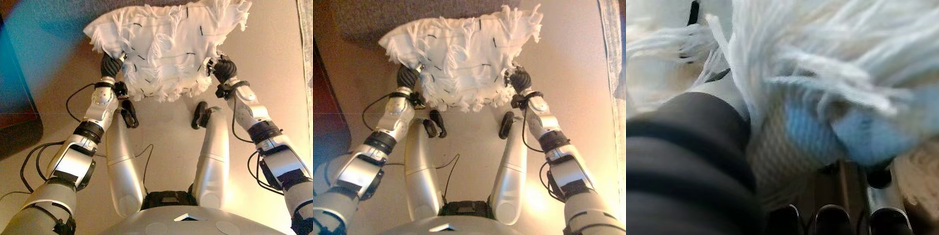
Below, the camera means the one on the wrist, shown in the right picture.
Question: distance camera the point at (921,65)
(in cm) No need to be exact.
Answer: Depth: 6 centimeters.

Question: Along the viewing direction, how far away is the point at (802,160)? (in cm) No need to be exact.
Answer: 8 centimeters, roughly.

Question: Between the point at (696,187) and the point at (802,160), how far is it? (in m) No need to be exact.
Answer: About 0.04 meters apart.

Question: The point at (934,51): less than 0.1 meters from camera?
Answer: Yes

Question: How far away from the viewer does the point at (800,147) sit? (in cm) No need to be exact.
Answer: Roughly 7 centimeters.

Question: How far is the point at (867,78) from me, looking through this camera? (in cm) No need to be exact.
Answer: Close to 7 centimeters.

